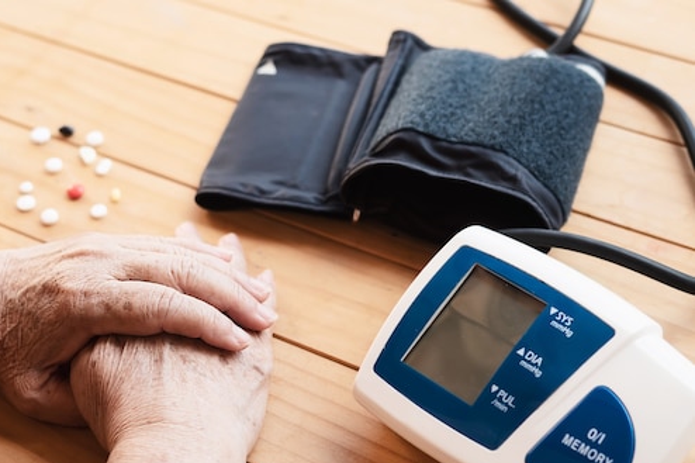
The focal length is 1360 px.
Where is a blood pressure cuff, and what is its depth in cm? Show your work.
Pixel: (410, 135)
Opposite edges: (215, 147), (593, 132)
Size in pixels = sqrt((593 - 215)^2 + (147 - 132)^2) = 378 px
Actual size ≈ 21.1 cm
Depth = focal length * actual size / size in pixels = 1360 * 21.1 / 378 = 75.9 cm
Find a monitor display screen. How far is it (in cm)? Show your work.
Pixel: (473, 334)
Opposite edges: (432, 380), (515, 286)
Size in pixels = sqrt((515 - 432)^2 + (380 - 286)^2) = 125 px
Actual size ≈ 5.9 cm
Depth = focal length * actual size / size in pixels = 1360 * 5.9 / 125 = 64.2 cm
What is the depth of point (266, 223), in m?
0.774
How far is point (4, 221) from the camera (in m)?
0.775
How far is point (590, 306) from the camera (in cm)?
62.5
